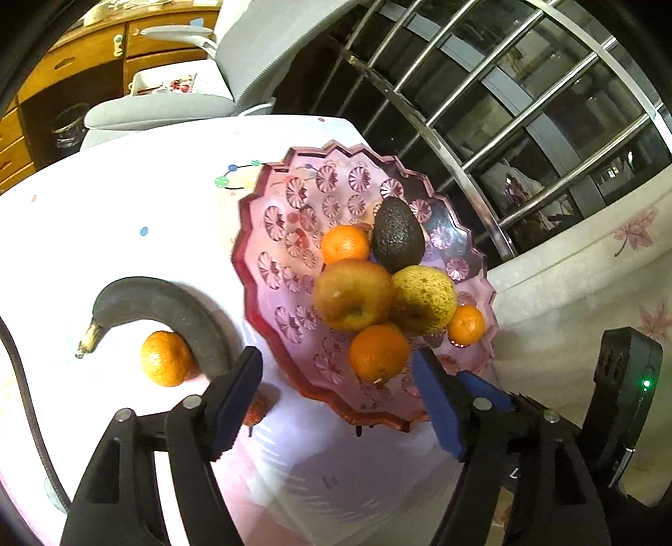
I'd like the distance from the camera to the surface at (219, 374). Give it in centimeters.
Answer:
16.7 centimetres
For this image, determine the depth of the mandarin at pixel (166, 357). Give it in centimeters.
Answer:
13.9 centimetres
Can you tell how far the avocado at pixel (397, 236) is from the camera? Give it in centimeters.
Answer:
24.2 centimetres
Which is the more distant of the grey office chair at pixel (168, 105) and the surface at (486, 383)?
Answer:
The grey office chair at pixel (168, 105)
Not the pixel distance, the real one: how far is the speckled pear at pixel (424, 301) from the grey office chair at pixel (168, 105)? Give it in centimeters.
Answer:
39.5 centimetres
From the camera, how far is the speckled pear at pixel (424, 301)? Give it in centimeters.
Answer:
21.2 centimetres
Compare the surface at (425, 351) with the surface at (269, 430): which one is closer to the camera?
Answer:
The surface at (425, 351)
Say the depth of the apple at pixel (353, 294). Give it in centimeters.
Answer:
18.4 centimetres
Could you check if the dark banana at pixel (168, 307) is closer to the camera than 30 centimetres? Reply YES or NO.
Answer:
YES
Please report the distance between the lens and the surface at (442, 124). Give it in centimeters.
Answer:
38.8 centimetres
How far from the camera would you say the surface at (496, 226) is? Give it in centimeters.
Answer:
36.2 centimetres
